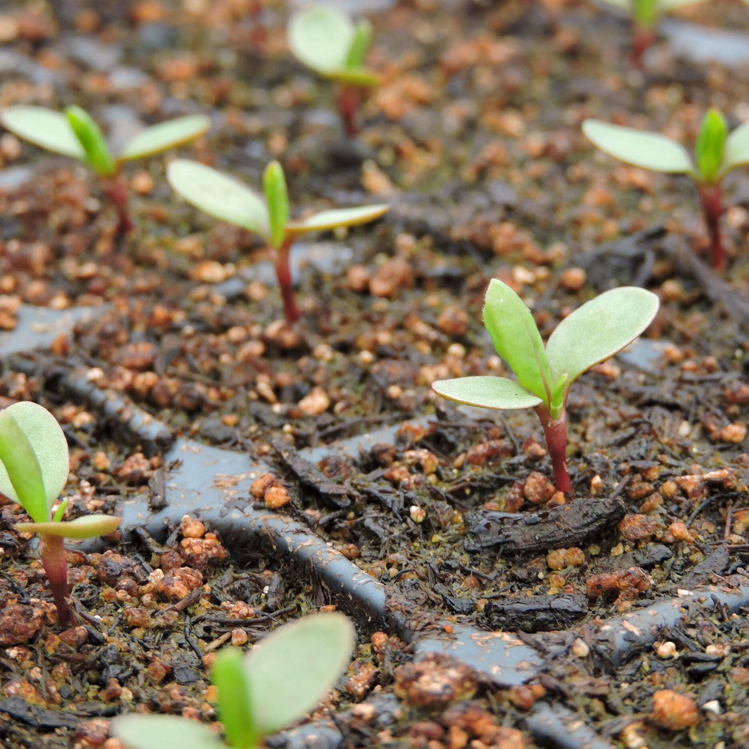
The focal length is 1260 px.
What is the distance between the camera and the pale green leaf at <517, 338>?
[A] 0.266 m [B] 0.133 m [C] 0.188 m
B

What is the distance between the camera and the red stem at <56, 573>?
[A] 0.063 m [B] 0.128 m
B

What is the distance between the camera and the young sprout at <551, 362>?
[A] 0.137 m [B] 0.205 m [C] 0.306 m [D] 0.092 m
A

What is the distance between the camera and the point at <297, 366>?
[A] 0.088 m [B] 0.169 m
B

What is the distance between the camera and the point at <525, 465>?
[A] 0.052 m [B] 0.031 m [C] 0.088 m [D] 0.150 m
D

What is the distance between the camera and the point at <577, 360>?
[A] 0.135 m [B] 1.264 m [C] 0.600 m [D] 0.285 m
A

